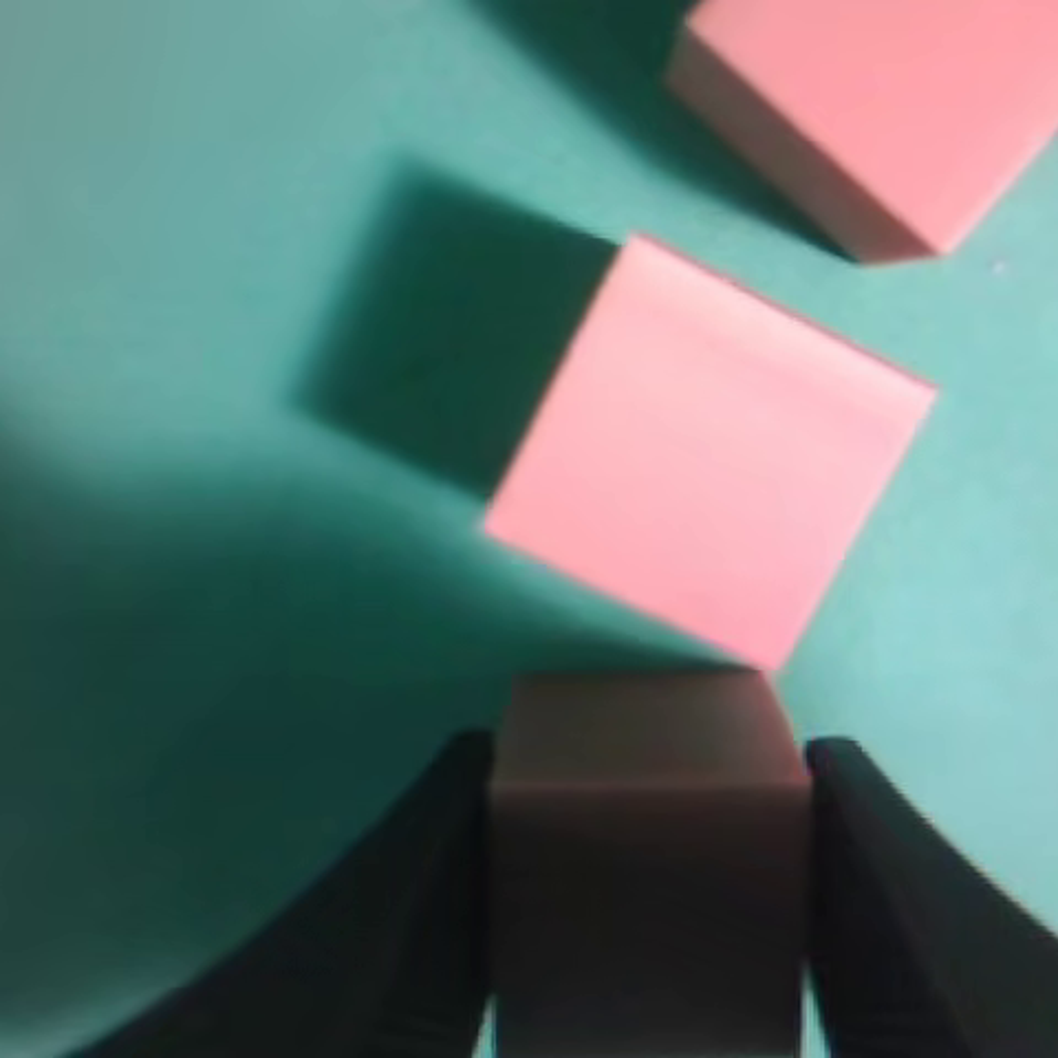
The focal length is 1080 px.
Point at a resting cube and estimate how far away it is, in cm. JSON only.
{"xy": [713, 446], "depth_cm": 9.5}
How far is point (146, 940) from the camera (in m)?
0.13
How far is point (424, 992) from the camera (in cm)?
8.5
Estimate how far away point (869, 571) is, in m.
0.13
